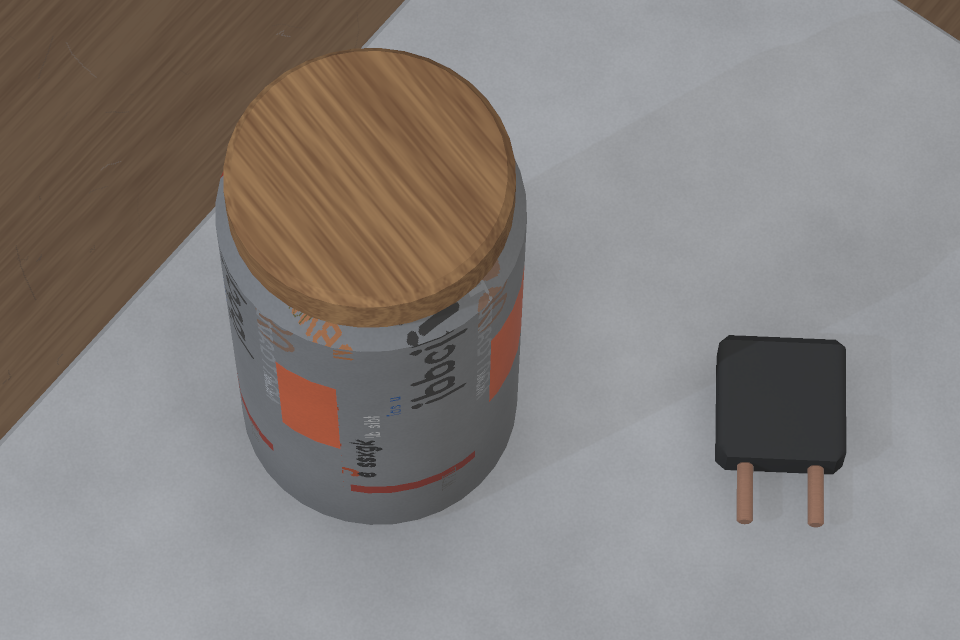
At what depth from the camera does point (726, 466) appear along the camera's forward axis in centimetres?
84.9

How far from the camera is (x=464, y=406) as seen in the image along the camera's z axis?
788 millimetres

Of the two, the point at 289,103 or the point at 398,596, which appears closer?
the point at 289,103

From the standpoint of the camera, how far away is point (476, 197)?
0.734 m

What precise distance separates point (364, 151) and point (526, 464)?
146 millimetres

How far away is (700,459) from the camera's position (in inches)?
33.70

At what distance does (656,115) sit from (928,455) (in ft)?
0.417

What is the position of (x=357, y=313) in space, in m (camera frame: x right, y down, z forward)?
(-0.028, -0.002, 0.727)

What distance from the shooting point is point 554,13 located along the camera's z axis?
915mm

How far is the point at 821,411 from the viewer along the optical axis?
0.846 metres

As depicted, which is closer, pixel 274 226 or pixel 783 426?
pixel 274 226

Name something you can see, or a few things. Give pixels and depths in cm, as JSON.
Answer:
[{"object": "charger", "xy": [780, 413], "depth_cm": 84.6}]

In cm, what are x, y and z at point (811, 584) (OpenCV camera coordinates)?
(8.9, 7.1, 84.1)

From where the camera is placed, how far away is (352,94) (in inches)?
29.34

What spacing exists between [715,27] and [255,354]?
0.209 metres

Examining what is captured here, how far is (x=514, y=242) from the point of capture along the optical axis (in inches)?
29.51

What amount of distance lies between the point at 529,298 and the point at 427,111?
142 millimetres
